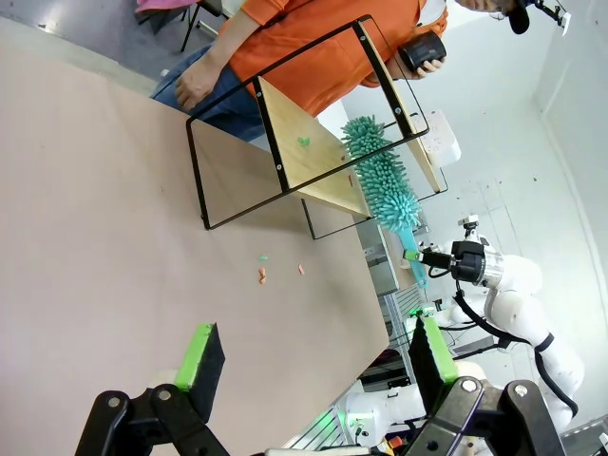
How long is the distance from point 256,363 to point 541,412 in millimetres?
499

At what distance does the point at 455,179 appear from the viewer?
338.3 centimetres

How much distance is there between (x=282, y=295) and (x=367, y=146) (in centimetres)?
37.5

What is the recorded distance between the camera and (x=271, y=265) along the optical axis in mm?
663

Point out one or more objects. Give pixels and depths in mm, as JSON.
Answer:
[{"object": "shelf", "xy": [313, 142], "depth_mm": 626}]

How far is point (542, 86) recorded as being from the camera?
253.9 centimetres

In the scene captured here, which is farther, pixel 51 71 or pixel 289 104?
pixel 289 104

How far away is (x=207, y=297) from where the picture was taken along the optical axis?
1.579 ft

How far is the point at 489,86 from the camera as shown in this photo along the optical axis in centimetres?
262.9

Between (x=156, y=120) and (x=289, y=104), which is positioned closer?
(x=156, y=120)

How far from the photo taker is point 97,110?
39.5 cm

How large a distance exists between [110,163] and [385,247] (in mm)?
1783

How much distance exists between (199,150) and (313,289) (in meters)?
0.40

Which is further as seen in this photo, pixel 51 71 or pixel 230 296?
pixel 230 296

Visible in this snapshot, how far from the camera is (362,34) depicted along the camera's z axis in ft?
1.40

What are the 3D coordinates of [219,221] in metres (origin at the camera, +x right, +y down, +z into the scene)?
(-0.142, -0.019, 0.570)

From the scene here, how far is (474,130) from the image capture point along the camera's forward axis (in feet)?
10.71

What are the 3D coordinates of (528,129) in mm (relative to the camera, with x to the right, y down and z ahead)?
(2361, -1086, 2967)
